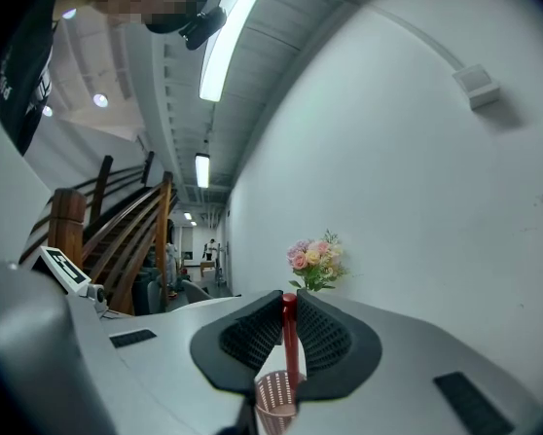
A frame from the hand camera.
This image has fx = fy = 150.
### Is the marker at less than 7cm from the camera?
No.

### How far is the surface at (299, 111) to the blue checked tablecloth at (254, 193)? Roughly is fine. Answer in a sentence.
This photo doesn't show any blue checked tablecloth.

